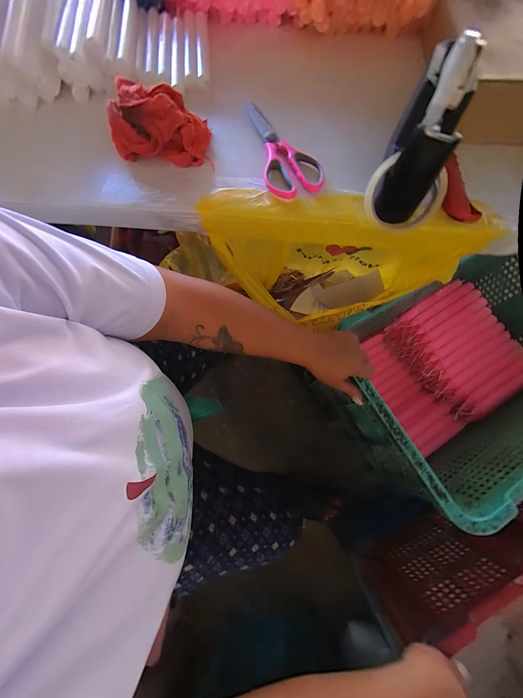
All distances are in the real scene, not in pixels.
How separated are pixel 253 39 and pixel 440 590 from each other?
1.089m

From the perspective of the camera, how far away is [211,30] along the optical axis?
49.5cm

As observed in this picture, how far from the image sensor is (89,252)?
0.216 meters

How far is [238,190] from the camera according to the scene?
1.172ft

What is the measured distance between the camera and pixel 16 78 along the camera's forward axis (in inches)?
14.98

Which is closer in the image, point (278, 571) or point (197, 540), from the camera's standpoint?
point (197, 540)

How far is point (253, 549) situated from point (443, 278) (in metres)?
0.532

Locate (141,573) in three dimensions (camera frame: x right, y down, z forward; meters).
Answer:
(-0.088, 0.165, 0.183)

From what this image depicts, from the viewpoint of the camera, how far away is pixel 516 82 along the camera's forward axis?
32.1cm

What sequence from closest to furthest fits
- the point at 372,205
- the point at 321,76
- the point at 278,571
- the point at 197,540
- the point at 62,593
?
1. the point at 62,593
2. the point at 372,205
3. the point at 197,540
4. the point at 321,76
5. the point at 278,571

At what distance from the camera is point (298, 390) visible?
1001 millimetres

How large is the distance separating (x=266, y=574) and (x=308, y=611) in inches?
7.98

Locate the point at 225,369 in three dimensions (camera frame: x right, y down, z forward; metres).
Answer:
(-0.151, 0.083, 1.032)

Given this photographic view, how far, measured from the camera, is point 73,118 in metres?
0.424

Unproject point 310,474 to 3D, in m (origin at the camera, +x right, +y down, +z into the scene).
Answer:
(0.175, 0.452, 0.895)

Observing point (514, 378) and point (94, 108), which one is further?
point (514, 378)

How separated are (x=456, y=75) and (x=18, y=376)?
46.7cm

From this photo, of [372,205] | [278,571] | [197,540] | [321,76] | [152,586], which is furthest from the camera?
[278,571]

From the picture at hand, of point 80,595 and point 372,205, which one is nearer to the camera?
point 80,595

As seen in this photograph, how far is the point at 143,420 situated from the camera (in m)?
0.194

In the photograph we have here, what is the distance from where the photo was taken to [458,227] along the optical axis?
34.1 cm

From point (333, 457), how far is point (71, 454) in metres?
0.907

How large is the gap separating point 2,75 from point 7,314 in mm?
509
